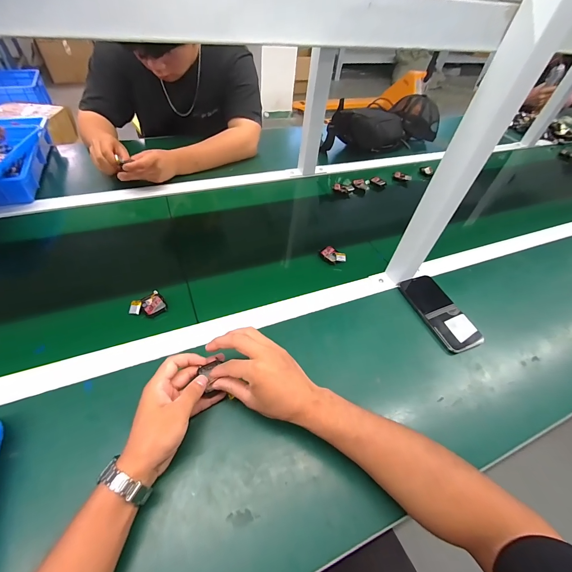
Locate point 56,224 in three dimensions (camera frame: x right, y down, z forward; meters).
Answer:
(-0.546, -0.146, 0.682)

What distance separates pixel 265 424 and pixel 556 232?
1.33 meters

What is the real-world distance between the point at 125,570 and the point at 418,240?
56.0 centimetres

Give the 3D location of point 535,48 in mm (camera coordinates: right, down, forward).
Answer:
(253, -242, 292)

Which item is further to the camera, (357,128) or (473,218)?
(473,218)

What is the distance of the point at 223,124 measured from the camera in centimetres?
86.6

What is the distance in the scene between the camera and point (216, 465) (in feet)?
1.15

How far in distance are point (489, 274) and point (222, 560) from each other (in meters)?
0.66

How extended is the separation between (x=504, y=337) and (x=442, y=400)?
210 mm

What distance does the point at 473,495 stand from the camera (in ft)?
0.94

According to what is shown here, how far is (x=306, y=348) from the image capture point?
1.583 ft

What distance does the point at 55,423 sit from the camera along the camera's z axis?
35.7 cm

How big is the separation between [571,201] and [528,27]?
3.152ft

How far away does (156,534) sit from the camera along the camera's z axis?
29.9 cm

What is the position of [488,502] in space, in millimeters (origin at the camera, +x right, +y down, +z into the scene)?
(199, 213, 282)

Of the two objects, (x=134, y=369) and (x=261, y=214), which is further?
(x=261, y=214)

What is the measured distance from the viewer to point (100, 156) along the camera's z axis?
2.094 feet

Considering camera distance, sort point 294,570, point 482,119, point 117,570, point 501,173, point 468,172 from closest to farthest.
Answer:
point 117,570 < point 294,570 < point 482,119 < point 468,172 < point 501,173

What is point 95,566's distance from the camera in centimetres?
25.1

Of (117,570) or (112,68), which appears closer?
(117,570)

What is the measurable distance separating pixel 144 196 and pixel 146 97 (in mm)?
330

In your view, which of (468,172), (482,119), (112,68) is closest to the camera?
(482,119)

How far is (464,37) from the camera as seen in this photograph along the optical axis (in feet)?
1.02
